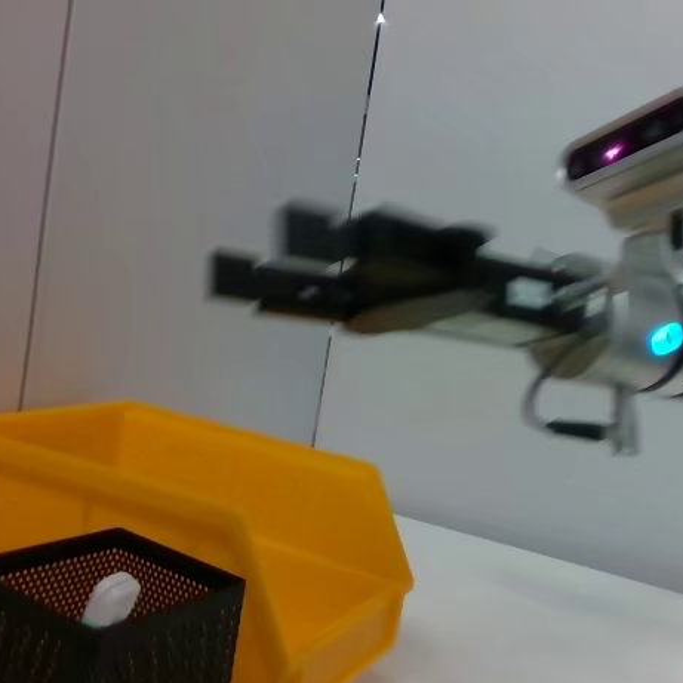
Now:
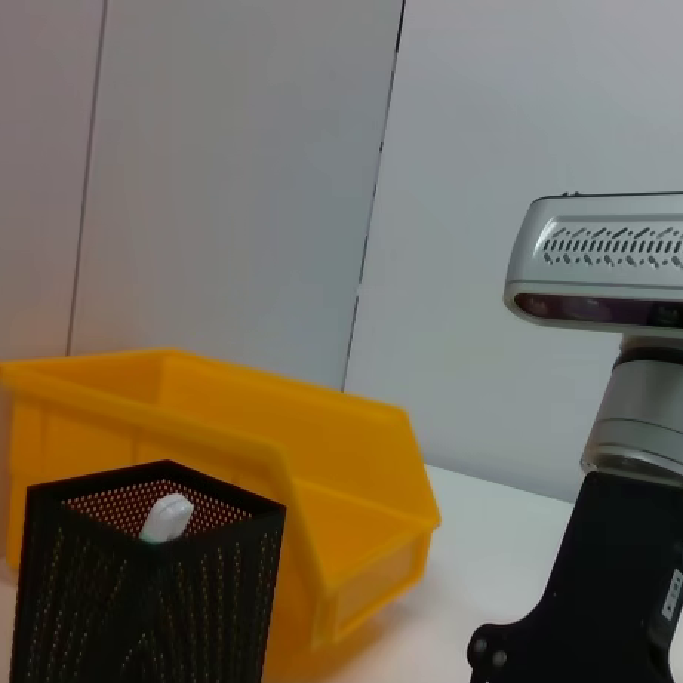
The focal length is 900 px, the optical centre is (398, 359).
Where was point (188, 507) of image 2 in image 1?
[135, 587]
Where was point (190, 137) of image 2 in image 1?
[154, 183]
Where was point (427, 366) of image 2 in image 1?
[401, 414]
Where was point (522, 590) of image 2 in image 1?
[501, 654]
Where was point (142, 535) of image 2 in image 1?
[85, 619]
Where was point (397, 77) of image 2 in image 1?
[370, 123]
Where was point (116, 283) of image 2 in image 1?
[74, 334]
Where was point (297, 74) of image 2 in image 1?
[266, 120]
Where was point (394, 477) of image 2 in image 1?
[365, 537]
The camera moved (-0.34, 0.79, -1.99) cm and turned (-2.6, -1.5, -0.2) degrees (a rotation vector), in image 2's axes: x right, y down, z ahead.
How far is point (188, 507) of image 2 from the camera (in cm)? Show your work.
Same point in image 1: (135, 587)
Lens distortion: small
With the camera's turn undone = (135, 587) rotated by (2.6, 1.5, 0.2) degrees = (162, 542)
Shift in y = 542 − 507 = 35 px
Pixels from centre = 542 − 359 = 183 px
Depth = (focal length × move down − pixels from centre × move ahead) / shift = (900 × 0.79 − 183 × (-1.99)) / 35 = (711 − (-364.17)) / 35 = 1075.17 / 35 = 30.7 cm
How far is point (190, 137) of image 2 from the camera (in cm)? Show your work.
Same point in image 1: (154, 183)
Lens distortion: small
With the camera's turn undone = (154, 183) rotated by (2.6, 1.5, 0.2) degrees = (178, 141)
Shift in x = 178 − 190 = -12 px
Pixels from centre = 178 − 398 = -220 px
Depth = (focal length × move right − pixels from centre × move ahead) / shift = (900 × (-0.34) − (-220) × (-1.99)) / (-12) = (-306 − 437.8) / (-12) = -743.8 / (-12) = 62.0 cm
